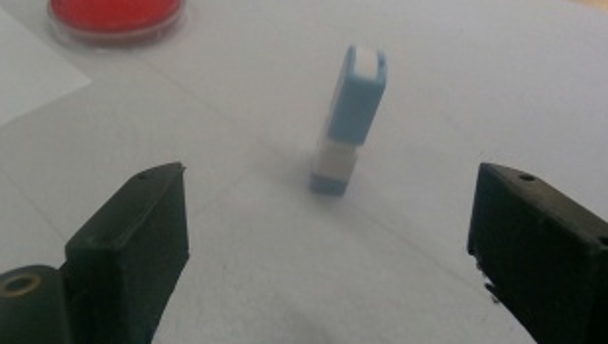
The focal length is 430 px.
closer one? the surface at <290, 260> / the surface at <603, 130>
Answer in a sentence.
The surface at <290, 260> and the surface at <603, 130> differ in depth, and the closer of them is the surface at <290, 260>.
Please verify whether the lens is less than 20in from the surface at <284, 109>. (yes/no)
Yes.
What's the camera depth reading for the surface at <260, 287> in inches? Answer in a sentence.
The surface at <260, 287> is at a depth of 6.2in.
Work out how much farther the dish at <117, 4> lies from the camera than the surface at <496, 323> does. Answer in inches. Answer in a sentence.
The distance from the camera to the dish at <117, 4> exceeds that to the surface at <496, 323> by 3.6in.
How far off is the surface at <363, 44> from whoever took this picture in inches? Answer in a sentence.
The surface at <363, 44> lies at roughly 10.8in from the camera.
From the viewpoint of this shot, is the surface at <99, 89> under 20in away? (yes/no)
Yes.
Estimate, in the real 3D scene, the distance from the dish at <117, 4> to the surface at <99, 89>. Answer in inches. Answer in a sentence.
Measured in 3D, the distance from the dish at <117, 4> to the surface at <99, 89> is 2.6in.
